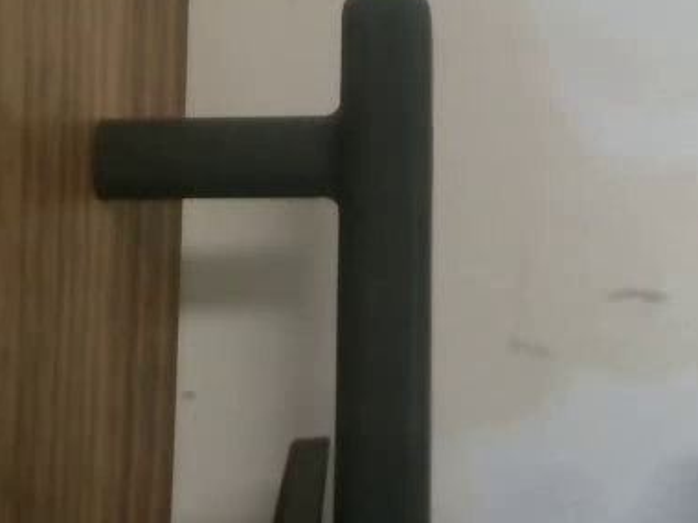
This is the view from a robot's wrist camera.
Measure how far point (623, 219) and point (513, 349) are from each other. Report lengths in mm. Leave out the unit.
37
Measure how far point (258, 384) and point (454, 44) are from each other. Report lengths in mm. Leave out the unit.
87
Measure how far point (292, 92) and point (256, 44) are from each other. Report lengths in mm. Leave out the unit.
14
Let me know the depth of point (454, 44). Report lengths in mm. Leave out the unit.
248
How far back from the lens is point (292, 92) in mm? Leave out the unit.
251
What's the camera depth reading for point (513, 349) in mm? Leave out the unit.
238
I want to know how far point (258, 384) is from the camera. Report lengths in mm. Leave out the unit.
244
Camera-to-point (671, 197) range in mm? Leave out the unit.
238
